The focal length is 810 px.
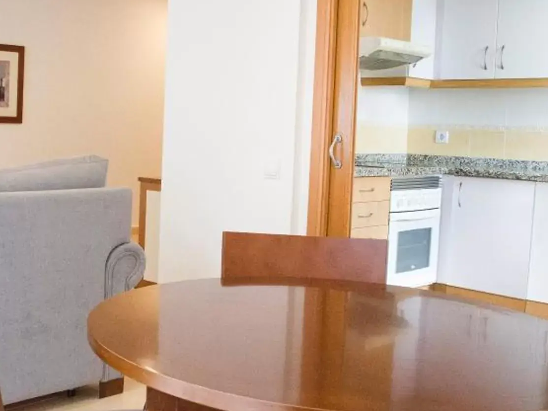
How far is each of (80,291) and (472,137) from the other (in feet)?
10.5

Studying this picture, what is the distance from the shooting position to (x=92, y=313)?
1.52 metres

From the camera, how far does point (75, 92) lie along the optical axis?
689 cm

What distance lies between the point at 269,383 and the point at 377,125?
9.53 feet

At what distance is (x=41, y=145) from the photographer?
21.8 ft

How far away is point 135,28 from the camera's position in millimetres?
7401

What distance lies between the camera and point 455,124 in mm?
5465

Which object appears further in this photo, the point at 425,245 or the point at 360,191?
the point at 425,245

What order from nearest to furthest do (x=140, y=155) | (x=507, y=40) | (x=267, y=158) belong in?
(x=267, y=158) → (x=507, y=40) → (x=140, y=155)

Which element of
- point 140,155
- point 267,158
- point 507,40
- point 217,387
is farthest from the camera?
point 140,155

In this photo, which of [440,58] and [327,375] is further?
[440,58]

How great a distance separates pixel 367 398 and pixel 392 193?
326cm

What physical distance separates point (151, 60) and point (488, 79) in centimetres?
351

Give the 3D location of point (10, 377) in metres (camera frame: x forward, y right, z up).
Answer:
(2.84, -0.97, -0.63)

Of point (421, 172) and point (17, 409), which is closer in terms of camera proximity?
point (17, 409)

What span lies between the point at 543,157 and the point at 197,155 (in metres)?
2.31

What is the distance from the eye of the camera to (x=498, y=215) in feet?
16.7

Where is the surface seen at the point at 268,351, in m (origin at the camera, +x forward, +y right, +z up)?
(1.33, -0.01, -0.24)

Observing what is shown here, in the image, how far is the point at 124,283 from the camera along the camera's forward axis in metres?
3.16

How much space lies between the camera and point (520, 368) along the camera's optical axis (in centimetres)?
134

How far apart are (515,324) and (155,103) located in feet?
20.6

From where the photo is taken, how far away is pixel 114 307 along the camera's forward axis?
5.21ft

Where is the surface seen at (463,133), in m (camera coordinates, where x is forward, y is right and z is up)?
(5.46, 1.16, 0.45)
